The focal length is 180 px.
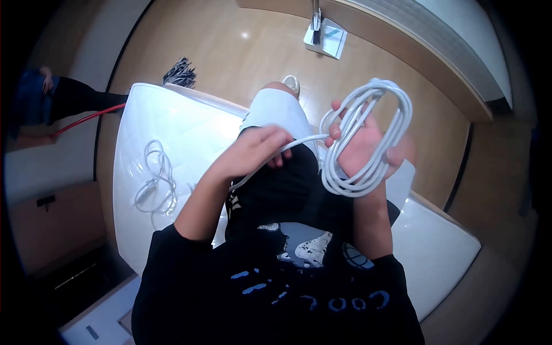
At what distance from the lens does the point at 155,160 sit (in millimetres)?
572

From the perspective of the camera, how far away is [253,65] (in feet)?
3.093

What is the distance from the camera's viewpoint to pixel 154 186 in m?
0.596

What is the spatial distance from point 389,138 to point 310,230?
8.46 inches

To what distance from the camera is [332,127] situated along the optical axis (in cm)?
23.9

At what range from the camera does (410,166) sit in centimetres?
35.2

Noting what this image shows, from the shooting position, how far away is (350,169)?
0.278m

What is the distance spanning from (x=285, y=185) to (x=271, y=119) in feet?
0.495

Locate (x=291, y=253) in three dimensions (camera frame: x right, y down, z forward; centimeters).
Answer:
(3.0, 15.0, 28.7)

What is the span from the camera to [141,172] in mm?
595

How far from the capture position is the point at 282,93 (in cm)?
41.4

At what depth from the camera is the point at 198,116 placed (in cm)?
52.9

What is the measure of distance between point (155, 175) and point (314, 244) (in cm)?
60.6

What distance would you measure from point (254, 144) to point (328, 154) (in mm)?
112

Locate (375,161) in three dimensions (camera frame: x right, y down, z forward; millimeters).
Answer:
(157, -12, 242)

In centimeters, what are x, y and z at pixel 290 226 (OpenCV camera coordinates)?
(3.0, 10.6, 31.4)
